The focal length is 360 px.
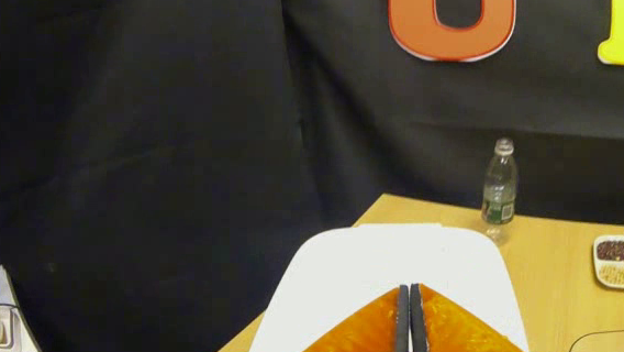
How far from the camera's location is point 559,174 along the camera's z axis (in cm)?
58.5

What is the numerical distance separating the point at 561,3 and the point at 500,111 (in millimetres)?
283

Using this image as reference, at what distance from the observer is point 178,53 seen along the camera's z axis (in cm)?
65.1

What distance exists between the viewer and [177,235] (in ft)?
2.461

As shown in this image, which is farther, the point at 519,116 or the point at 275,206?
the point at 275,206

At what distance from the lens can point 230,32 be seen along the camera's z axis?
0.699 meters

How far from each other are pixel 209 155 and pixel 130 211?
230 millimetres

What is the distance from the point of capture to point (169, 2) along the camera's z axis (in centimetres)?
60.1

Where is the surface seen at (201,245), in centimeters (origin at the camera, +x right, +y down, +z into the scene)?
(-26.8, 18.7, 79.1)

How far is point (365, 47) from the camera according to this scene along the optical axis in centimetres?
72.4

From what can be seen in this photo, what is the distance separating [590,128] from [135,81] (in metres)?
0.903

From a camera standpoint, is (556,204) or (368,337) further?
(556,204)

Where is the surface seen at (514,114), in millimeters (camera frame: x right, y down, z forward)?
(393, -132, 591)

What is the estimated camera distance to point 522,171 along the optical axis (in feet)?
2.060

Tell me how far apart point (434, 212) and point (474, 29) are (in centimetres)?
43.3

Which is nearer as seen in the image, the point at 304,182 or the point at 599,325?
the point at 599,325

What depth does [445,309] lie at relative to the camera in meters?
0.126
